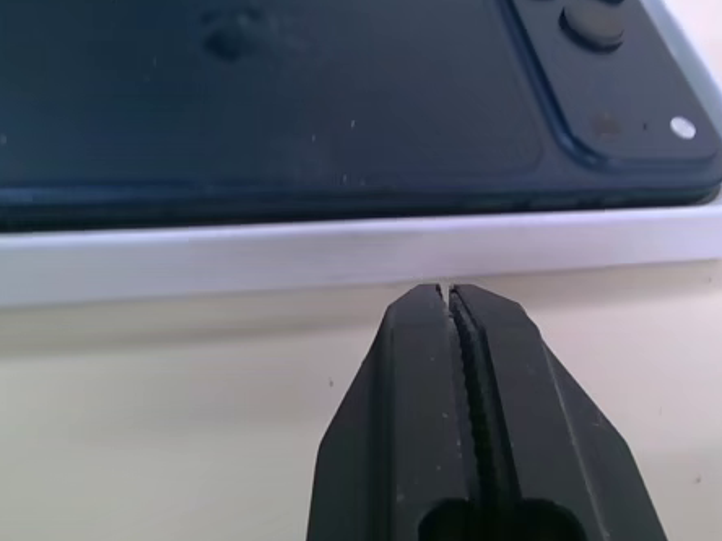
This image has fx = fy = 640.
- The spot at (113,197) or the spot at (569,424): which one is farther away from the camera?
- the spot at (113,197)
- Who is nearer to the camera, the spot at (394,389) or the spot at (217,225)?
- the spot at (394,389)
- What's the depth to the spot at (447,447), in millimeters?
- 62 millimetres
